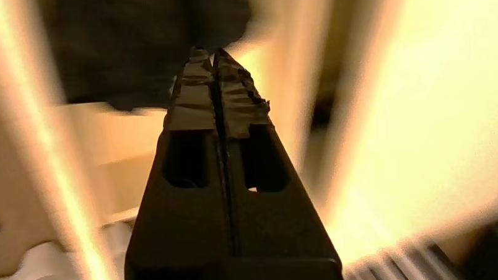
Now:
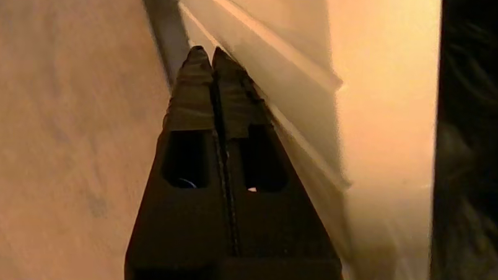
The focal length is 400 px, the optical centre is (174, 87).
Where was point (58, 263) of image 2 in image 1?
[6, 116]
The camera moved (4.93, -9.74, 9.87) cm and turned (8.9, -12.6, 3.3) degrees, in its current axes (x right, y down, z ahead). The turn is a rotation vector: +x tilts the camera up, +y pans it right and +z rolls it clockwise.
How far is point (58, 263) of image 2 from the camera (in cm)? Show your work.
Match in image 1: (6, 116)
Lens distortion: small
With the camera's turn undone = (6, 116) rotated by (-8.9, 12.6, -3.3) degrees = (103, 183)
Parallax in y = 183 - 263 = -80 px
Pixels from centre = 183 - 87 = 96 px
Depth = (focal length * move down - pixels from centre * move ahead) / parallax = (400 * (-9.74) - 96 * 9.87) / (-80) = (-3896 - 947.52) / (-80) = -4843.52 / (-80) = 60.5 cm
